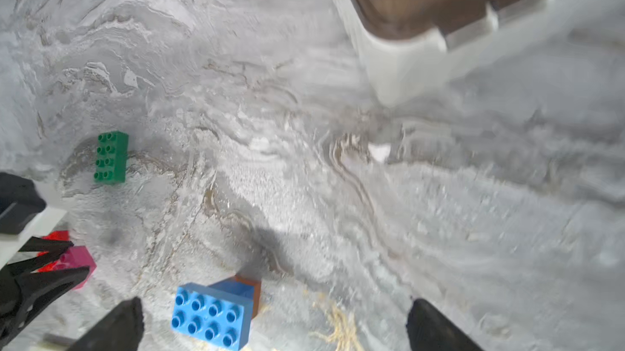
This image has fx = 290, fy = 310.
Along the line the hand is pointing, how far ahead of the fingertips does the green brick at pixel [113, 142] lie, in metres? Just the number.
0.280
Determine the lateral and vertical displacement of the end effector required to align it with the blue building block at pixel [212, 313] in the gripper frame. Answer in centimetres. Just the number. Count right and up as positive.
-5.1, -11.6
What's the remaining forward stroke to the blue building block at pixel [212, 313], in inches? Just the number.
3.4
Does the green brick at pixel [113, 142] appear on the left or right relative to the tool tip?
left
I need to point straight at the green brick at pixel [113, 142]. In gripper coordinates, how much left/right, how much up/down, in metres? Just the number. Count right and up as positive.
-0.216, -0.065
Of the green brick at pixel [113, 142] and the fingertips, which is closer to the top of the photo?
the green brick at pixel [113, 142]
